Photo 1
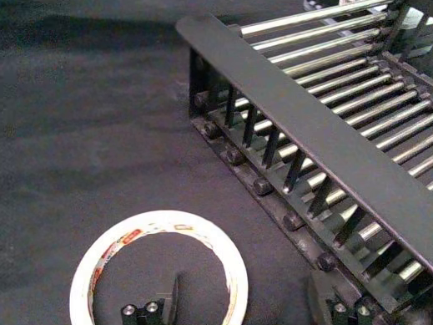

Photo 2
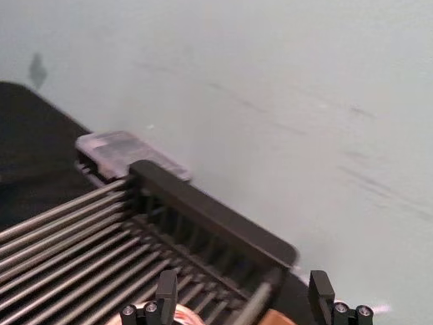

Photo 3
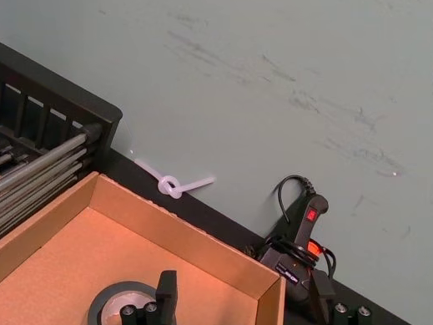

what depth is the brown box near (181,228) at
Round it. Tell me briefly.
Looks like 31 cm.
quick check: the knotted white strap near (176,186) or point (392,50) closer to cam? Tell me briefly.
That would be point (392,50).
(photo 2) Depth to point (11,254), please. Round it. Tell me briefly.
It's roughly 29 cm from the lens.
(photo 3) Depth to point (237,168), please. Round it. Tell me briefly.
It's 38 cm away.
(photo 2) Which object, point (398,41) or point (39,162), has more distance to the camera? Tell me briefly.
That's point (39,162).
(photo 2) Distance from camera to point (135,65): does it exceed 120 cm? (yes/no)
No.
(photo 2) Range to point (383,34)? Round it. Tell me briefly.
That's 28 cm.
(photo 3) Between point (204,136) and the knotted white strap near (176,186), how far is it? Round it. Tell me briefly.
roughly 7 cm
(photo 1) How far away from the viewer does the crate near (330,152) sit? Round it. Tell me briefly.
14 cm or so.
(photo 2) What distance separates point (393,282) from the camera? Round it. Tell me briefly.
33 cm, roughly.
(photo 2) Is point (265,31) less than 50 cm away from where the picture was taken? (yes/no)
Yes.
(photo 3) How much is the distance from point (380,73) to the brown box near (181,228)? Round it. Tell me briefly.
I get 23 cm.
